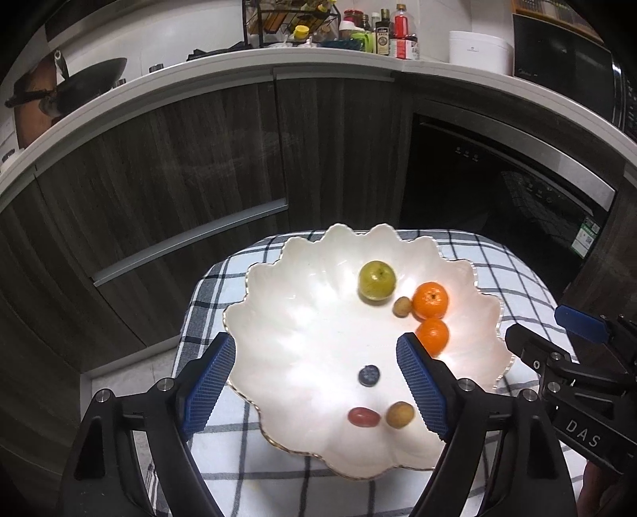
- Please compare the spot at x=398, y=212 and the spot at x=206, y=234 and say which is nearer to the camera.
- The spot at x=206, y=234, I think.
- Distance, the spot at x=200, y=233 to the spot at x=495, y=212? Use inches.
- 29.3 inches
- Could you estimate how far the spot at x=200, y=233 is from the camera? Use inches.
- Roughly 21.9 inches from the viewpoint.
- Please report the distance between the lens and the spot at x=482, y=378. Use inches.
- The spot at x=482, y=378 sits about 7.1 inches away.
- Identify whichever of the spot at x=495, y=212 and the spot at x=487, y=274 lies farther from the camera.
- I think the spot at x=495, y=212.
